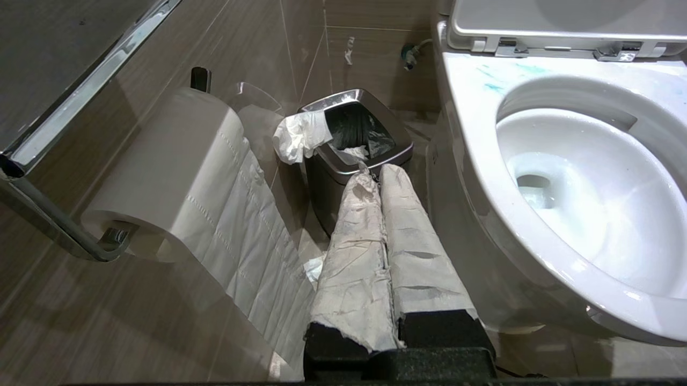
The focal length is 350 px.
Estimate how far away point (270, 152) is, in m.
0.63
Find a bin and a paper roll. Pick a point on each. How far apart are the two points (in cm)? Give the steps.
Bin: at (363, 124), depth ≈ 78.2 cm
Paper roll: at (184, 188), depth ≈ 20.4 cm
Difference across the image ≈ 21.2 cm
Depth difference = 78.2 − 20.4 = 57.8 cm
Total distance = √(difference across the image² + depth difference²) = √(21.2² + 57.8²) = 61.6 cm
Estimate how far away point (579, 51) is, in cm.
59.2
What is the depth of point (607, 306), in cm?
35.0
